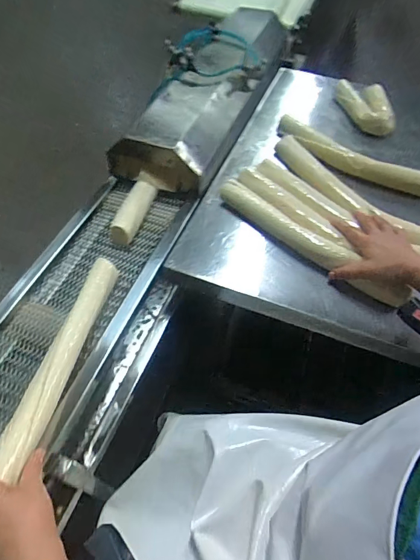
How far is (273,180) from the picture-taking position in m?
0.759

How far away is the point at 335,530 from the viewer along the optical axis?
0.824 ft

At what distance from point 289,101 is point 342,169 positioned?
512mm

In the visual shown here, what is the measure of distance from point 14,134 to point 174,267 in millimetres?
1262

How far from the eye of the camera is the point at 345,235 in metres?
0.672

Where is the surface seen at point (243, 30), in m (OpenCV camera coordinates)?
(0.105, -0.785, 1.188)

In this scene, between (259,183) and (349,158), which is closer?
(259,183)

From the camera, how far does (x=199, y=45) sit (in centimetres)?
100.3

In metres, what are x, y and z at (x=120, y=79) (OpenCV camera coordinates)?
(-0.295, -0.659, 1.245)

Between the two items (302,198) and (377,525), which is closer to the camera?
(377,525)

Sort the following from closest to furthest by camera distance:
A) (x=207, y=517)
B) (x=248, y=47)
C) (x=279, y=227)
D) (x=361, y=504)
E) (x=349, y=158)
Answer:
(x=361, y=504), (x=207, y=517), (x=279, y=227), (x=349, y=158), (x=248, y=47)

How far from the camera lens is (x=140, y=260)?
3.536 feet

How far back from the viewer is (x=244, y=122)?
0.955 metres

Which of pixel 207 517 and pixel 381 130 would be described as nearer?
pixel 207 517

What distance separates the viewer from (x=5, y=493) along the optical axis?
41.0cm

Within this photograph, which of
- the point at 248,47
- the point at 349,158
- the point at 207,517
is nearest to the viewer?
the point at 207,517

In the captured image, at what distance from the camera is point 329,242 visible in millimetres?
668

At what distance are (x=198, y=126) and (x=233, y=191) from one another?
18.3 centimetres

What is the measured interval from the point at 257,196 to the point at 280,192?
0.048 metres

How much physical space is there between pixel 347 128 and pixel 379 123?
0.075 metres

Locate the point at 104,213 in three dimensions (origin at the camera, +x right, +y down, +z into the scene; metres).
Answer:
(-0.275, -0.172, 0.981)

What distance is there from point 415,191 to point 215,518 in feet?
2.355

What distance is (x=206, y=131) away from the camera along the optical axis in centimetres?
83.0
